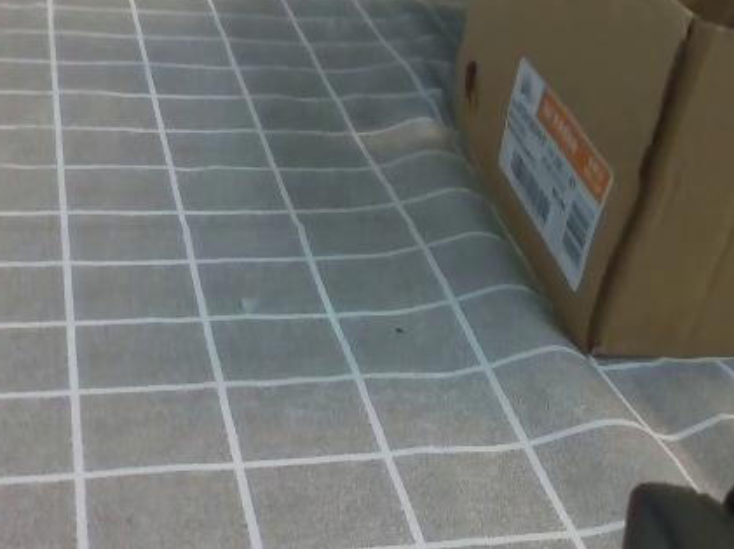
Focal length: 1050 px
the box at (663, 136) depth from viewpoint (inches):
14.0
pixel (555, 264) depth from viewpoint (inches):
16.4
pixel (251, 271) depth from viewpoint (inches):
16.2
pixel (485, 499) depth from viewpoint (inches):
12.7
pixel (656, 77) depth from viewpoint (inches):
14.0
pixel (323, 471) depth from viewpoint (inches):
12.7
